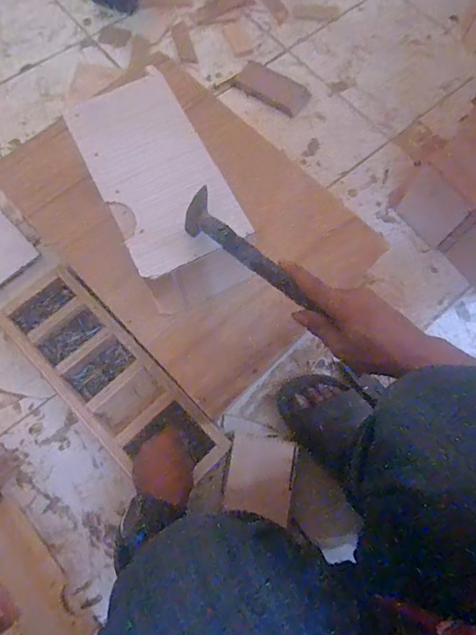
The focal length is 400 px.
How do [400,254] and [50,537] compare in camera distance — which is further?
[400,254]

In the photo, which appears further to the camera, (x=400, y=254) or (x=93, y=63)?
(x=93, y=63)

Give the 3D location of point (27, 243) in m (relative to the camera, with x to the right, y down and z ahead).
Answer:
(-0.363, -0.128, 0.694)

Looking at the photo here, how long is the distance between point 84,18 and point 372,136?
662 mm

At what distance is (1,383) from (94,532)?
272 mm

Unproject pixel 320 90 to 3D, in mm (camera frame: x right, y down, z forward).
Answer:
(164, -452, 804)

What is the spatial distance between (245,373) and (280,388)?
13.9cm

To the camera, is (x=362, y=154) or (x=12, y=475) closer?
(x=12, y=475)

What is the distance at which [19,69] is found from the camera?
828 mm

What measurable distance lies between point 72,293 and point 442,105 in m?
0.798

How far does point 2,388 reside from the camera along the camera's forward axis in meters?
0.635

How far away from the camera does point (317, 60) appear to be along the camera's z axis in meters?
0.829

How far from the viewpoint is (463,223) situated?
639 mm

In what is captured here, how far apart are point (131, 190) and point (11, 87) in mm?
593

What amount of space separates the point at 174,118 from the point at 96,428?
0.424 metres

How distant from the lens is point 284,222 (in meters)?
0.566

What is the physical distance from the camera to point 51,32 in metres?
0.858

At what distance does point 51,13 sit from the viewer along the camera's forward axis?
2.852 feet

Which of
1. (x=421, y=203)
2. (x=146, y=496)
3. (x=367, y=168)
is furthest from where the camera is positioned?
(x=367, y=168)

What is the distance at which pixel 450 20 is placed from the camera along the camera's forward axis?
865 mm

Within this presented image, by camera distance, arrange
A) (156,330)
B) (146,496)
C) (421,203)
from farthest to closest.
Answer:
(421,203), (156,330), (146,496)

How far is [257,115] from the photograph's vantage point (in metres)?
0.798

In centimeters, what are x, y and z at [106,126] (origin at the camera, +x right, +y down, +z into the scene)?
(-15.2, -22.0, 46.5)
